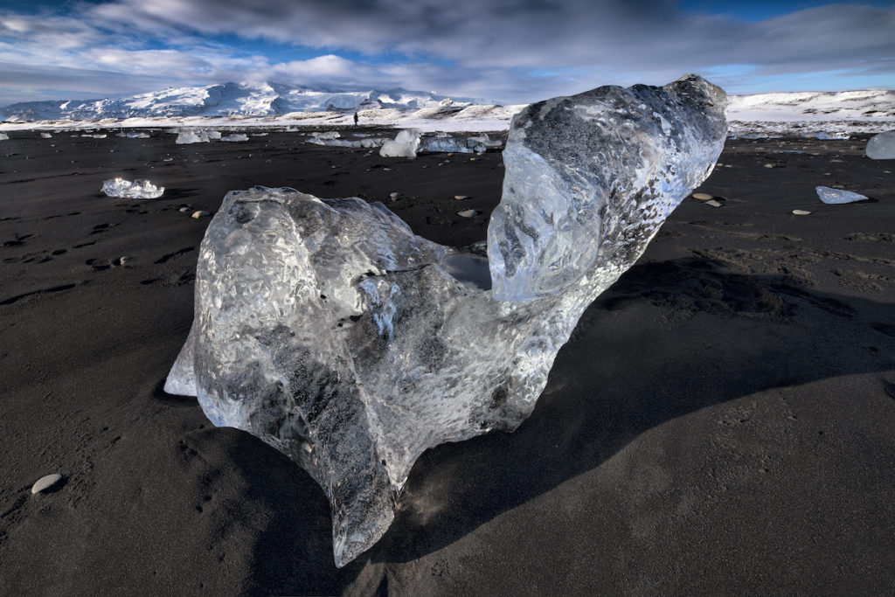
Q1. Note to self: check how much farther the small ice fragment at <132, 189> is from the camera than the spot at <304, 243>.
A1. ~1.647 m

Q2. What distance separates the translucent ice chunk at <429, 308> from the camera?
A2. ~0.904 m

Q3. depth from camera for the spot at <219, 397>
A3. ~0.920 m

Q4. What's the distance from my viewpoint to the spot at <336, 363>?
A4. ~0.872 m

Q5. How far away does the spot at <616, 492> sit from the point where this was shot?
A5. ~0.854 m

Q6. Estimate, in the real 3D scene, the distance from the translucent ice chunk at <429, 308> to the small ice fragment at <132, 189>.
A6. ~2.284 m

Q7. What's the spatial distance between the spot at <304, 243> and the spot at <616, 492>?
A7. ~0.672 m

